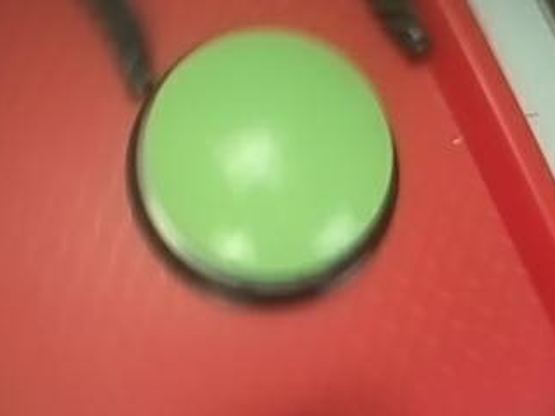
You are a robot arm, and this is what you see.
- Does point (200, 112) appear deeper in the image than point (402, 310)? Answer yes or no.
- No
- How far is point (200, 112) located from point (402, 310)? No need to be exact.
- About 9 cm
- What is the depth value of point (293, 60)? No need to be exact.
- About 17 cm
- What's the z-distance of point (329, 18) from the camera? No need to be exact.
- About 21 cm
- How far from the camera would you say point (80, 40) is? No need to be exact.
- About 21 cm
